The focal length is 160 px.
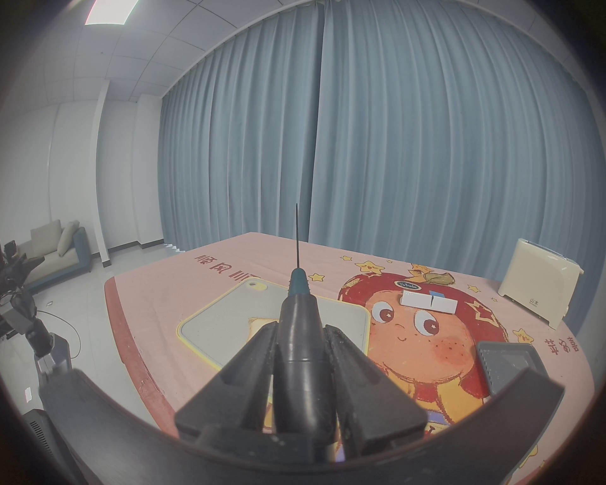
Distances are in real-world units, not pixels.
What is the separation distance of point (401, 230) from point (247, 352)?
1.022 m

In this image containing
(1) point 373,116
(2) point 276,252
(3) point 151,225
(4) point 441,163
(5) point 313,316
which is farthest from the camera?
(3) point 151,225

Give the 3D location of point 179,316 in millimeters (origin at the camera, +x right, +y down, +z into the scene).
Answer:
(-198, 119, 210)

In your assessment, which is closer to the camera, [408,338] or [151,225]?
[408,338]

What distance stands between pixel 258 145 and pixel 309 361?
143.0 centimetres

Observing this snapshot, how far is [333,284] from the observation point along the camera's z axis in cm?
34.3

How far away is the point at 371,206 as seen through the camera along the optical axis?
94.2cm

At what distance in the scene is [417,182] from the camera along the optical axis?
75.7cm

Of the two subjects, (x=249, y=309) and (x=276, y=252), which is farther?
(x=276, y=252)

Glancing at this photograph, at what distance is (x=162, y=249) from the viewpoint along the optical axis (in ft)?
7.493

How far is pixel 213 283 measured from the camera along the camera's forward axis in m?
0.315

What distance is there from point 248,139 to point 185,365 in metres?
1.480

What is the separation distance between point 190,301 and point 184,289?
0.051m

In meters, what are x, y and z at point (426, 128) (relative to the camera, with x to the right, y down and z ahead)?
(0.686, -0.635, 0.655)

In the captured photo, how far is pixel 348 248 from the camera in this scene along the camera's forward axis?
1.053m

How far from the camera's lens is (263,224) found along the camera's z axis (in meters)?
1.329

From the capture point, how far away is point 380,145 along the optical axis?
2.646ft

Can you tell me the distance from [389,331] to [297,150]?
1101 millimetres

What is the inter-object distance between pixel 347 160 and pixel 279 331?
1017 mm

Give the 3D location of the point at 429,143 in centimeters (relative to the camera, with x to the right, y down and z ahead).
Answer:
(69.6, -54.6, 67.7)

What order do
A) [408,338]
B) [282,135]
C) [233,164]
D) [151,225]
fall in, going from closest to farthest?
[408,338], [282,135], [233,164], [151,225]

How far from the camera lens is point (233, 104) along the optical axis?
3.764 ft

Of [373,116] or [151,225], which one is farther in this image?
[151,225]
